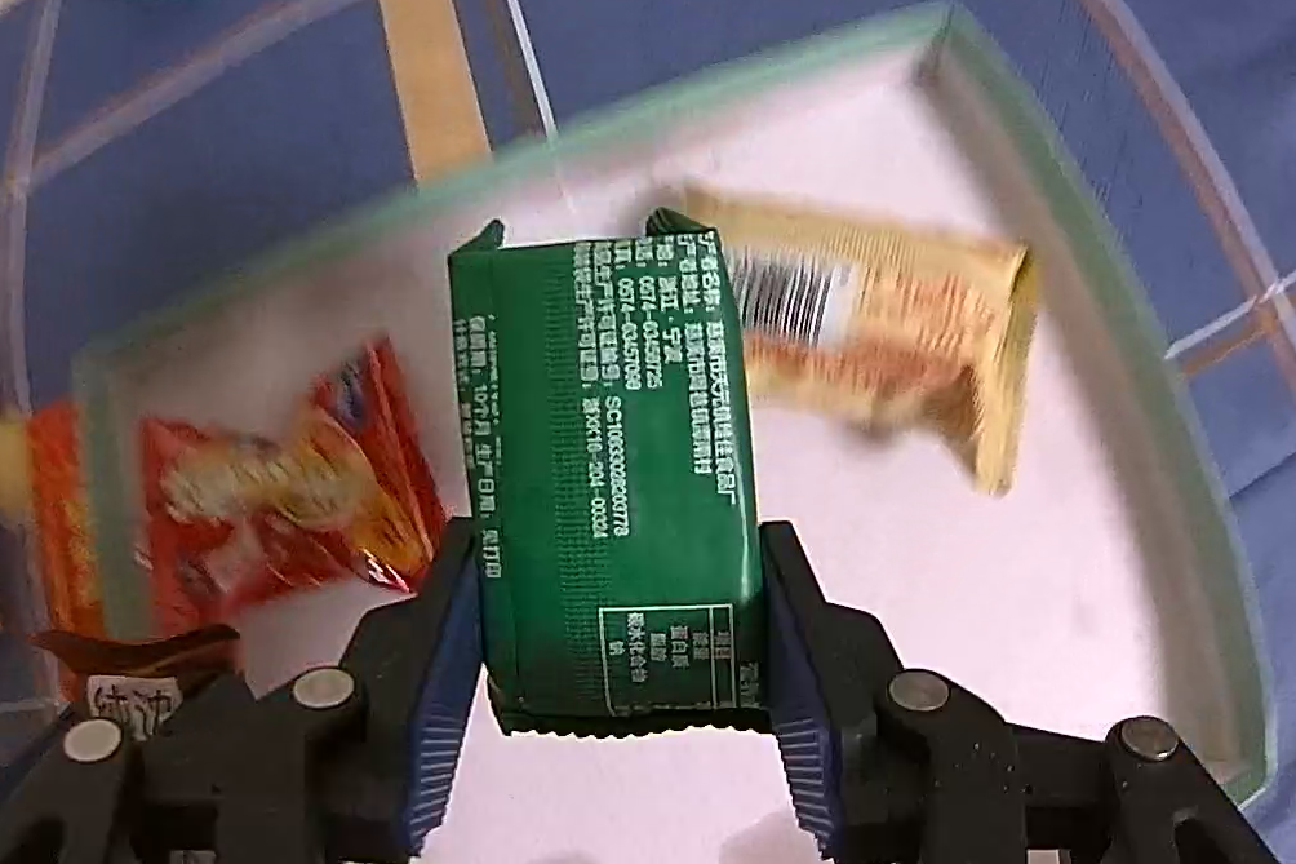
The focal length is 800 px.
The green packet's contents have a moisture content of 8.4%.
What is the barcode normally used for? It is scanned to identify a product, such as at a checkout.
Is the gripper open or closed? Closed around a green packet
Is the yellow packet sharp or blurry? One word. Blurry
With the gripper opened to 9 cm, will the green pack at (x=611, y=468) fit between the fingers? yes
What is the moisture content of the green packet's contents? The moisture content of the green packet's contents is 8.4%.
